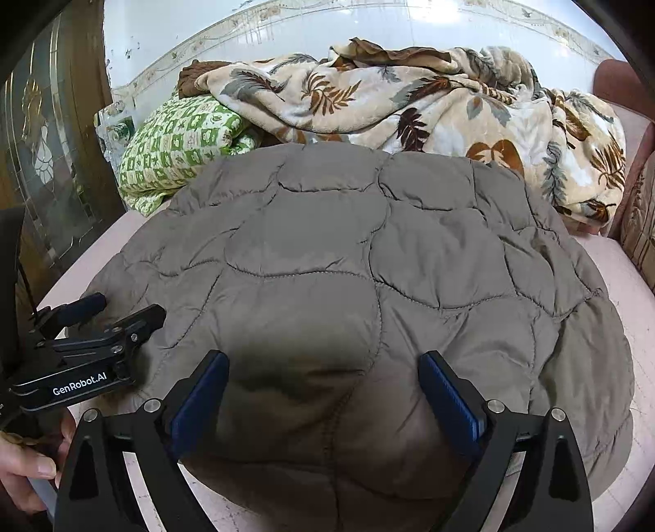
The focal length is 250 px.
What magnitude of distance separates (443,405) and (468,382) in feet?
0.043

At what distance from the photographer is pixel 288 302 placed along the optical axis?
0.124m

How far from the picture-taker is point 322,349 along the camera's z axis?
0.348 feet

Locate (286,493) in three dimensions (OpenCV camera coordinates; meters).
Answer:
(-0.015, 0.086, 0.075)

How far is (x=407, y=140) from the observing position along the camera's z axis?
1.152 feet

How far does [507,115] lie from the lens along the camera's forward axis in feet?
0.911

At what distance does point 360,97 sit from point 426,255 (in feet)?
1.335

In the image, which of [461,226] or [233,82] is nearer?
[461,226]

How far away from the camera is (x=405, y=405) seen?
9.1 cm

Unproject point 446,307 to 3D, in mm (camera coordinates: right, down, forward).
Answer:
(65, 14, 122)

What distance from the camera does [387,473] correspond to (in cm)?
7.6

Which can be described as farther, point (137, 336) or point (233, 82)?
point (233, 82)

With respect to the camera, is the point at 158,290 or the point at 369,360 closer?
the point at 369,360

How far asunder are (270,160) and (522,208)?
252 mm

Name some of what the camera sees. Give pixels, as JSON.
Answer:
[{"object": "wooden glass-panelled door", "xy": [45, 164]}]

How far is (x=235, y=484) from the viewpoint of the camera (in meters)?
0.078

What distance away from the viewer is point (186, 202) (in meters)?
0.273

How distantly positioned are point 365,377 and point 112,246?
25.67 inches
